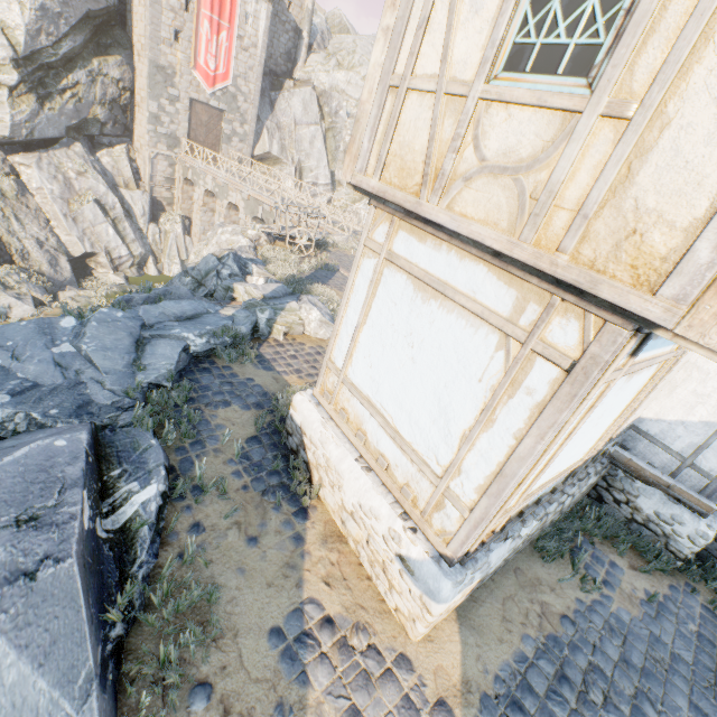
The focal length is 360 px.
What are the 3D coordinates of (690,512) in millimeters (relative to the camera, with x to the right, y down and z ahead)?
(5545, 2571, 5984)

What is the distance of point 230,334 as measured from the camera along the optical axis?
7672 mm

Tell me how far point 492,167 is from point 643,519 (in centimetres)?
692

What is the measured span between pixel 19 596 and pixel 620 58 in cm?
513

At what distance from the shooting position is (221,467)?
5.15m

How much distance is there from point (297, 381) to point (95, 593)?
4.78 meters

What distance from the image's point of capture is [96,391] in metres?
5.39

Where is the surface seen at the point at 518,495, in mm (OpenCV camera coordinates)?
(1639, 1409, 3680)

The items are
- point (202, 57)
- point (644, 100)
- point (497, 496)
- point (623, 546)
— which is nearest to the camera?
point (644, 100)

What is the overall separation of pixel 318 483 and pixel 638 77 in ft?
17.0

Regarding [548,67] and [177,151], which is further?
[177,151]

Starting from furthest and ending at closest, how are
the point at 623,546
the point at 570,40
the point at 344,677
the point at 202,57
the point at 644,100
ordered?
1. the point at 202,57
2. the point at 623,546
3. the point at 344,677
4. the point at 570,40
5. the point at 644,100

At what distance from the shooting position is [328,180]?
3694 centimetres

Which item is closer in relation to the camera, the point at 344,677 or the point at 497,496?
the point at 497,496

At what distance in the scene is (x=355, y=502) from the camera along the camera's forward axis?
15.0 ft

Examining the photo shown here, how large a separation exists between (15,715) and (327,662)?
2429 mm

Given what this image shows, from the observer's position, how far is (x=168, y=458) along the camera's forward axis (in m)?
4.94

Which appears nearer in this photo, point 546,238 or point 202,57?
point 546,238

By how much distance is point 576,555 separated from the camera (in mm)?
5781

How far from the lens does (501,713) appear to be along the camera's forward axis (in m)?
3.68

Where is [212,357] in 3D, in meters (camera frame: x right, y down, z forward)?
(-2.97, -0.01, 7.29)

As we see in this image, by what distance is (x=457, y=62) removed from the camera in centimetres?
305

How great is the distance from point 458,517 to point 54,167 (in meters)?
31.0
